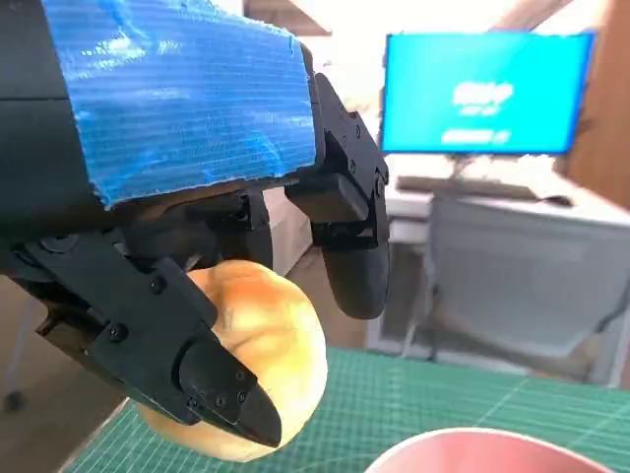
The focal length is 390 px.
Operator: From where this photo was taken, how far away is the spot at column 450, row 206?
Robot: Roughly 0.926 m
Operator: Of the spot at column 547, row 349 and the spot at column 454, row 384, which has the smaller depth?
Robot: The spot at column 454, row 384
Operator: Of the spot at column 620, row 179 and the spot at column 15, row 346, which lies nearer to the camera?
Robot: The spot at column 15, row 346
